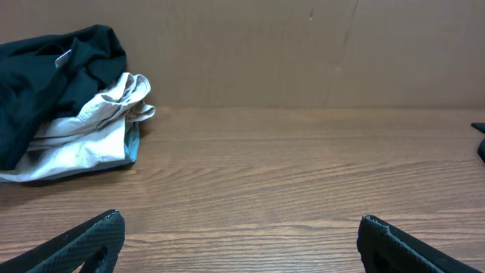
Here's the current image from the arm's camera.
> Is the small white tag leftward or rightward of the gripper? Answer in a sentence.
In this image, the small white tag sits on the gripper's left.
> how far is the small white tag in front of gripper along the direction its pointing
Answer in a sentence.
The small white tag lies ahead of the gripper tips, along the gripper axis, by 26.8 cm.
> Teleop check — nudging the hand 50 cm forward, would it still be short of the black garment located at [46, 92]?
No.
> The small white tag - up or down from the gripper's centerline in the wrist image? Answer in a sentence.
For pointing at the small white tag, the required shift in the wrist image is up.
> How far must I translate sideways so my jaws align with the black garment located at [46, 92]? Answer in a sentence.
The lateral offset of the black garment located at [46, 92] from the gripper fingertips is 23.1 cm left.
